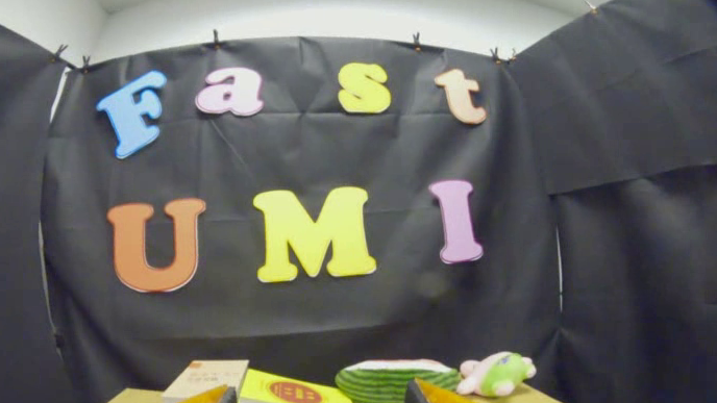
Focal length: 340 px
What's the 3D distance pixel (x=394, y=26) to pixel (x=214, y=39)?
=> About 0.802 m.
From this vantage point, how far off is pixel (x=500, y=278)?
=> About 1.141 m.
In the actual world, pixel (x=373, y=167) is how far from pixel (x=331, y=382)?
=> About 0.830 m.
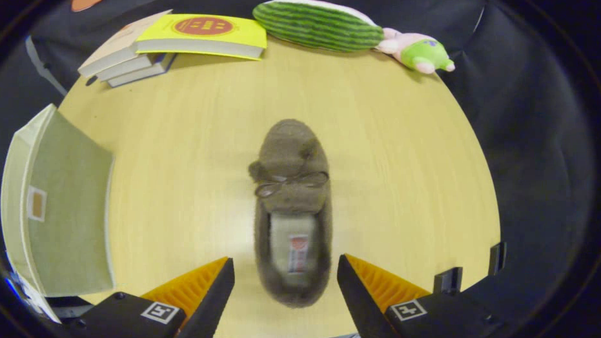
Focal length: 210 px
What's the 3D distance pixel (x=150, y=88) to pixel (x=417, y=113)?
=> About 0.589 m.
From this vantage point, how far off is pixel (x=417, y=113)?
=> About 0.402 m.
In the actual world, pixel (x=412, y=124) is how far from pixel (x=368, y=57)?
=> About 0.262 m.
